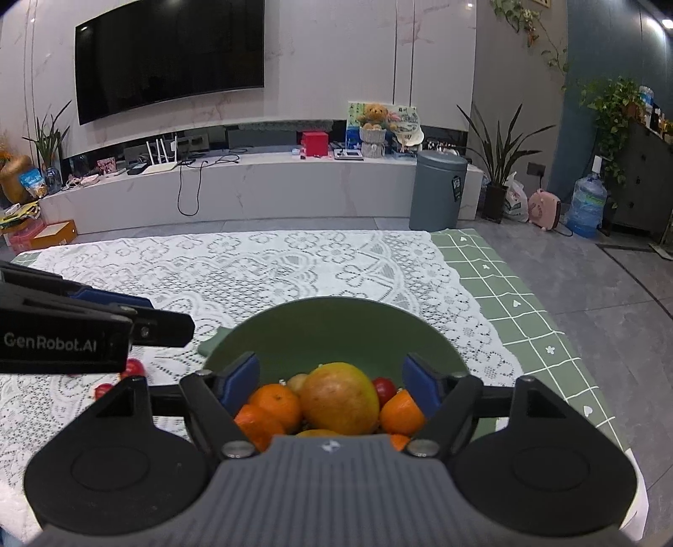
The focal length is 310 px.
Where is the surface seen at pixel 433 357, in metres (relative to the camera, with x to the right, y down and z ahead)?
(0.084, 0.061, 0.246)

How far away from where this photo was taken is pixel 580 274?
1.26m

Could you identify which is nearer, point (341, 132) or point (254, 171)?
point (254, 171)

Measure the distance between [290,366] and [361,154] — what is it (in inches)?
60.18

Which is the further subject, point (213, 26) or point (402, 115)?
point (402, 115)

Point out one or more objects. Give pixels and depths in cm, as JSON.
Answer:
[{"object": "green checked cloth", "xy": [526, 303], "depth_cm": 40.4}, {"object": "small red fruit", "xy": [383, 389], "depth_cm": 26.2}, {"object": "green colander bowl", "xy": [345, 328], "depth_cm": 28.7}, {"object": "large yellow-orange mango", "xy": [341, 398], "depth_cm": 22.3}]

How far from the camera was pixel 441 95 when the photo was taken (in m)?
1.51

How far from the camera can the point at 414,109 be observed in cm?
154.0

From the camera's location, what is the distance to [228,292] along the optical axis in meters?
0.42

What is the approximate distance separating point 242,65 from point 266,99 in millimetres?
252

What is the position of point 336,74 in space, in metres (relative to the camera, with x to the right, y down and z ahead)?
(0.024, -1.124, 1.428)

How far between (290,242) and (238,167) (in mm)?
1115

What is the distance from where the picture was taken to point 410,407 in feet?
0.73

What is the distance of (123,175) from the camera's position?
4.847 ft

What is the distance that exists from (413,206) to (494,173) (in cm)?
62.5

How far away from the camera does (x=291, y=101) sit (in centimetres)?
150.2

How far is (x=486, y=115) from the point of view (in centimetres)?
155.2

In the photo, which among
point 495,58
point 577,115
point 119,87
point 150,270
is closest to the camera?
point 150,270
